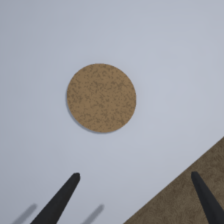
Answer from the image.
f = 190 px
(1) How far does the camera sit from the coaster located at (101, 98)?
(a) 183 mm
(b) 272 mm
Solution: b
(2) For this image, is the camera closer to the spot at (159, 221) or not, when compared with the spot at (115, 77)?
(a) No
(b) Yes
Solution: a
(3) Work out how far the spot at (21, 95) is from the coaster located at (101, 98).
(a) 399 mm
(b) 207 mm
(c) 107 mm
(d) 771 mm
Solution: c
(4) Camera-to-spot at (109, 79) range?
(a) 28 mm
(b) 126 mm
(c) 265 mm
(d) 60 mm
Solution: c
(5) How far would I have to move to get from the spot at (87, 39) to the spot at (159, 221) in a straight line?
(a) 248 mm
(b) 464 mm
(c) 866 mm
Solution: b
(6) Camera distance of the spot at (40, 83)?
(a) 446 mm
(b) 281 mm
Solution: b
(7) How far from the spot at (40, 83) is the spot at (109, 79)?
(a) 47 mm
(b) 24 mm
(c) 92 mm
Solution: c
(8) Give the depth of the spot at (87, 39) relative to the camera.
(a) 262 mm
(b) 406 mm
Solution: a
